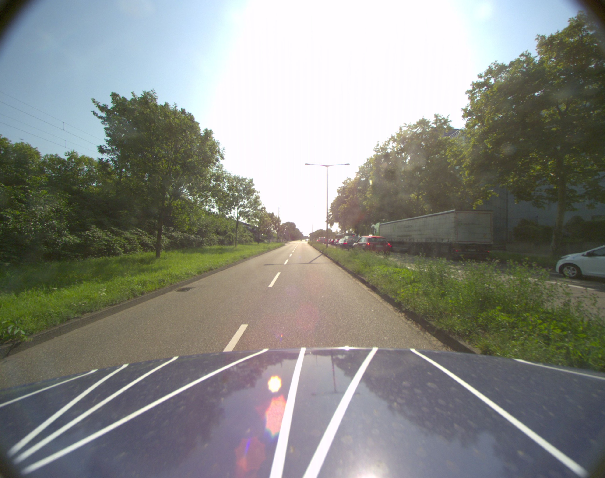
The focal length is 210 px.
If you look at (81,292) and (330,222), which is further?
(330,222)

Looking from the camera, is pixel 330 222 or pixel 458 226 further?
pixel 330 222

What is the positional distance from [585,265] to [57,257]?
830 inches

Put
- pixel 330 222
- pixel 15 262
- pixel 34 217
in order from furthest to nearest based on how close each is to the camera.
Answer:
pixel 330 222
pixel 34 217
pixel 15 262

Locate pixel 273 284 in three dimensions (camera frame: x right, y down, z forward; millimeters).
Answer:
(-1114, 1589, 7921)

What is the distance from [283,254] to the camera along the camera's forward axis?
21.7 metres

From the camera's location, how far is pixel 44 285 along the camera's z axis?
6.23 metres

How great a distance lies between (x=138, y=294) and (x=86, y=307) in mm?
1211

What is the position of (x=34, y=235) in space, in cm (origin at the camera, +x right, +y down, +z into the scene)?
(-1136, -26, 896)

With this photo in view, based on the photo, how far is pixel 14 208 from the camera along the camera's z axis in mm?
9304

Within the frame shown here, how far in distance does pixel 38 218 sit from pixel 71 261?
283 cm

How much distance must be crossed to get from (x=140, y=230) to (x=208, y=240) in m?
8.57

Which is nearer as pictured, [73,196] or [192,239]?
[73,196]

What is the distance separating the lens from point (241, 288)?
7274 millimetres

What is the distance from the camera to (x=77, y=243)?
35.1ft

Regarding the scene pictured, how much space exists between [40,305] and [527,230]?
114ft

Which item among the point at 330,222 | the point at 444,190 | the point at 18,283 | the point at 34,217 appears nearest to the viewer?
the point at 18,283

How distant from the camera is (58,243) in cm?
969

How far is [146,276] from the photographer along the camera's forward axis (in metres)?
7.94

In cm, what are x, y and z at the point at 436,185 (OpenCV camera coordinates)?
(1316, -553, 2100)

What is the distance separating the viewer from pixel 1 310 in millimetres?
4144

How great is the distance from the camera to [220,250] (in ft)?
72.2

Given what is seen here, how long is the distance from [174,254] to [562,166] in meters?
27.2
